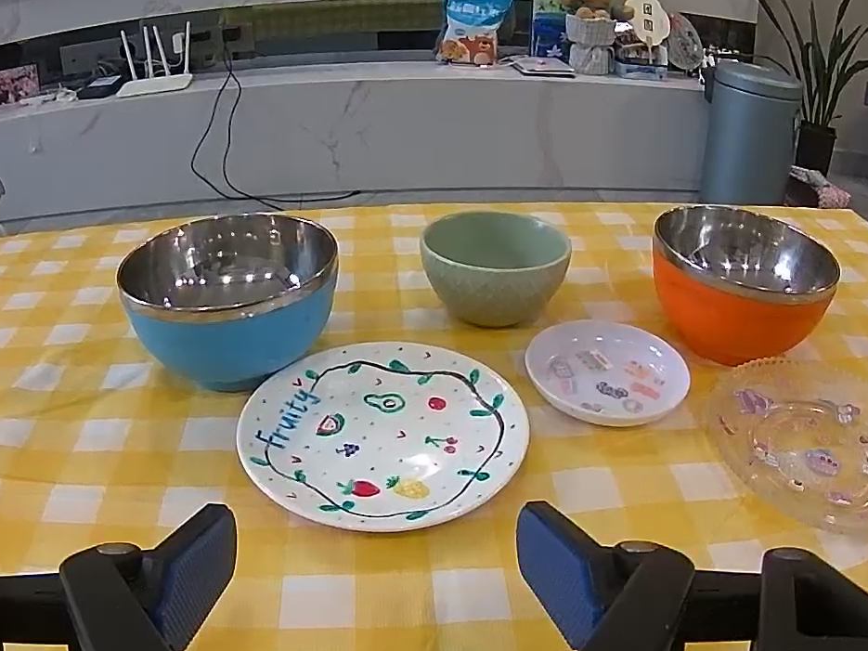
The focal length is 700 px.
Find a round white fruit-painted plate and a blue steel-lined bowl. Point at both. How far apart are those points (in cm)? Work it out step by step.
Round white fruit-painted plate: at (369, 437), depth ≈ 35.9 cm
Blue steel-lined bowl: at (265, 312), depth ≈ 35.0 cm
Gap in the image plane ≈ 8.3 cm
Depth gap = 35.9 − 35.0 = 0.9 cm
Straight-line distance = √(gap in the image plane² + depth gap²) = √(8.3² + 0.9²) = 8.3 cm
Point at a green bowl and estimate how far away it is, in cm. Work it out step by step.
Position in the image: (487, 244)
Opposite edges: (424, 269), (567, 269)
Size in the image = 567 − 424 = 143 px
Actual size ≈ 9.0 cm
Distance from the camera = focal length × actual size / size in the image = 700 × 9.0 / 143 = 44.1 cm
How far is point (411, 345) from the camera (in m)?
0.418
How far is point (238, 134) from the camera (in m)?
1.732
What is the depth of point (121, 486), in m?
0.338
